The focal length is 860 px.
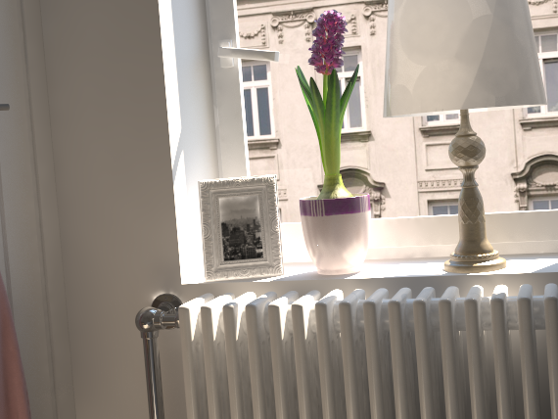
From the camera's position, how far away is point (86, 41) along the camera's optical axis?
1.94 m

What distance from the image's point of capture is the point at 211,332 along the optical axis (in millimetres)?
1736

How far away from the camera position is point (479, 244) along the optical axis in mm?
1772

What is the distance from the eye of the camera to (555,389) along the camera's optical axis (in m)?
1.53

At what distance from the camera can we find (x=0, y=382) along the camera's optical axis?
5.72ft

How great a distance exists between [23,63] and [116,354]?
0.68 metres

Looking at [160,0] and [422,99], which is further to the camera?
[160,0]

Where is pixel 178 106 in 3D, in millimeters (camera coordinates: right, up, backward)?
(-225, 233, -1952)

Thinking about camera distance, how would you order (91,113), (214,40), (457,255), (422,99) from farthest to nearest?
(214,40)
(91,113)
(457,255)
(422,99)

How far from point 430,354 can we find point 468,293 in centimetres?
14

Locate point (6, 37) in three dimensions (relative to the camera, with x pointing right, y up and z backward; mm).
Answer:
(-575, 364, -1845)

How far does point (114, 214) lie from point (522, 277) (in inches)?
35.4

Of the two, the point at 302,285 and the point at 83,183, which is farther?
the point at 83,183

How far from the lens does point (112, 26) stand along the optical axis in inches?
75.5

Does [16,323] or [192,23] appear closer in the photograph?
[16,323]

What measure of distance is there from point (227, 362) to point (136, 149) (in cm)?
52

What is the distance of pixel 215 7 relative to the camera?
2095 millimetres

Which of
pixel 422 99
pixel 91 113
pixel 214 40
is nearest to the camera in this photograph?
pixel 422 99

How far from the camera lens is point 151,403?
1.85 metres

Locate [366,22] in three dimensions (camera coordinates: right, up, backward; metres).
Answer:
(0.20, 0.44, -2.00)

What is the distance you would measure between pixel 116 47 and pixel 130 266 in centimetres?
49

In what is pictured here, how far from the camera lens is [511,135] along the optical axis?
1918mm

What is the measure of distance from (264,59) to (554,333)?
3.02 ft
